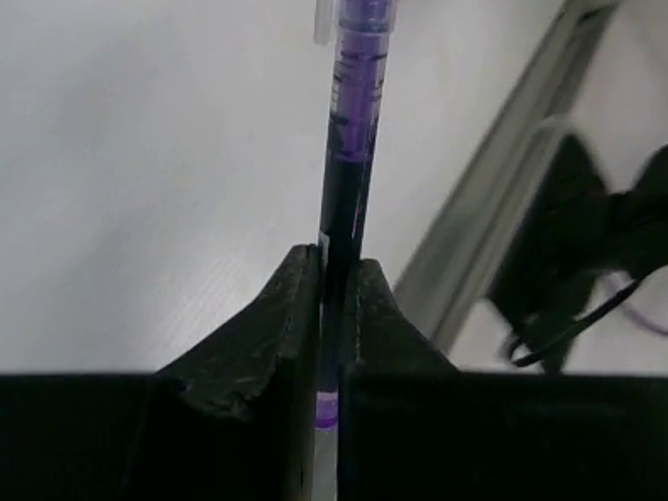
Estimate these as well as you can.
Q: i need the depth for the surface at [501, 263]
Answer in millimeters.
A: roughly 502 mm
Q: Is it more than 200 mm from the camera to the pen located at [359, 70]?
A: no
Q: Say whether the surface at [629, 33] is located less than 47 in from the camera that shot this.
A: yes
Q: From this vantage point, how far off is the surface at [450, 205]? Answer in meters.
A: roughly 0.488 m
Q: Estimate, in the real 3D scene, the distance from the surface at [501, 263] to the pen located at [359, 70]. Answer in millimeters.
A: roughly 408 mm
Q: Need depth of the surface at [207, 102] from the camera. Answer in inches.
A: roughly 14.2 in
